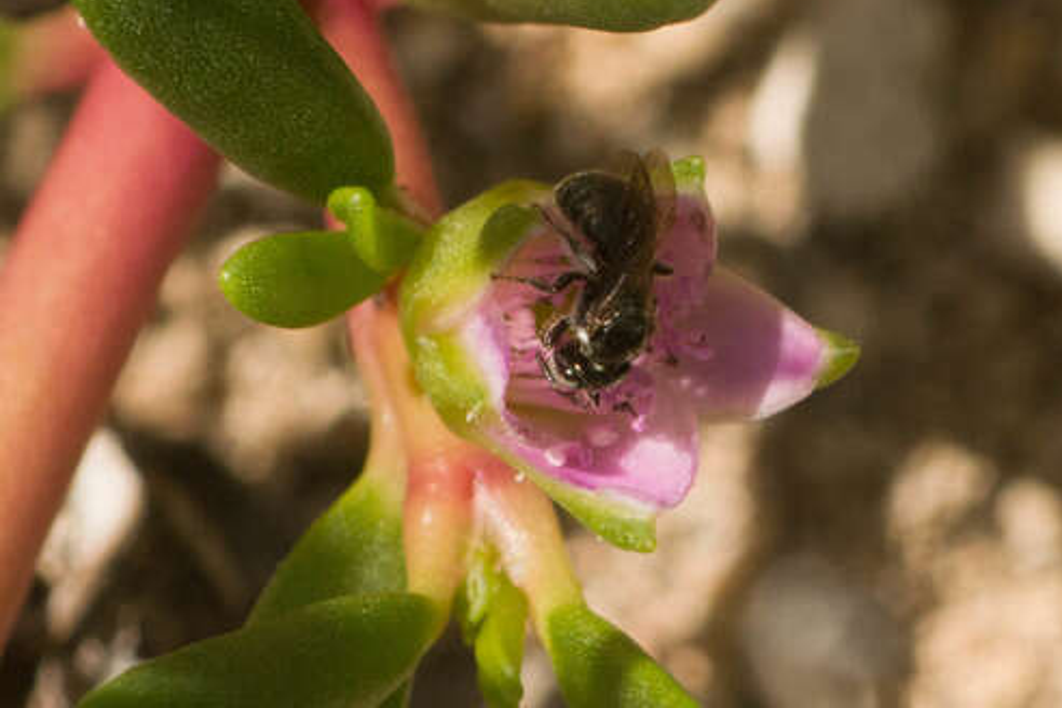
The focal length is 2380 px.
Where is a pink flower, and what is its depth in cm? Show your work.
Pixel: (657, 389)
Edge pixels: (402, 307), (834, 380)
Size in the image = √((834 - 402)² + (380 - 307)²) = 438 px
Physical size ≈ 1.1 cm
Depth = focal length × physical size / size in the image = 2380 × 1.1 / 438 = 6.0 cm
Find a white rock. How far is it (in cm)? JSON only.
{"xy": [875, 91], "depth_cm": 8.5}
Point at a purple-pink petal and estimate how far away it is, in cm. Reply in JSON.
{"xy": [609, 447], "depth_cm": 5.8}
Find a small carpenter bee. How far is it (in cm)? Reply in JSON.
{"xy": [607, 270], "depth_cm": 5.6}
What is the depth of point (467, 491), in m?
0.060
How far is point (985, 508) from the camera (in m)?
0.087
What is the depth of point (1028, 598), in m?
0.087
